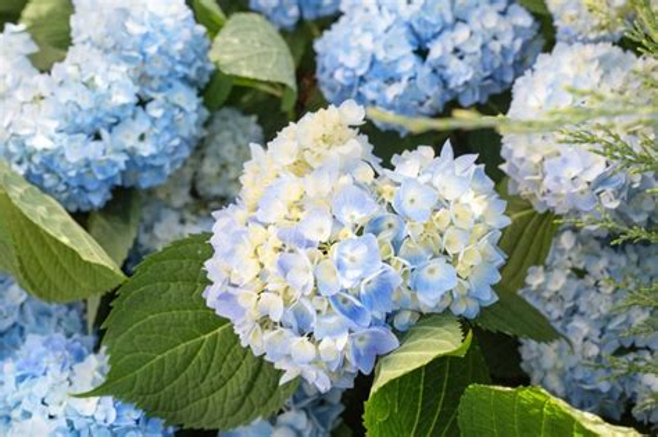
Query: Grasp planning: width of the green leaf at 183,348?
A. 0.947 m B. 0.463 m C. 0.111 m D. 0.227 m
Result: C. 0.111 m
